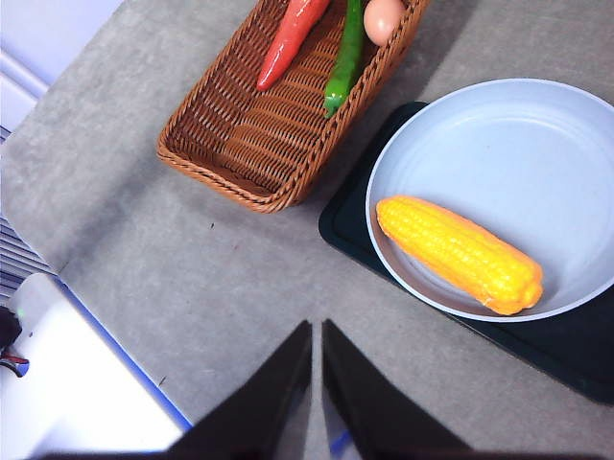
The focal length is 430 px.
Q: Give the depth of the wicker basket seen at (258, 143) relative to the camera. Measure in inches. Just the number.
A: 18.3
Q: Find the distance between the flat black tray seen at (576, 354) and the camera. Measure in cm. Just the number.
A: 28.0
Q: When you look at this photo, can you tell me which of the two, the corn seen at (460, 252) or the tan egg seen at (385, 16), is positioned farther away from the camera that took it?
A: tan egg
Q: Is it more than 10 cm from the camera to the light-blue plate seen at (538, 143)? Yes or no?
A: yes
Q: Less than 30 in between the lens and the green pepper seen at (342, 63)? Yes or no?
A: yes
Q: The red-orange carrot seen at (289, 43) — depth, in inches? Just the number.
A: 18.5
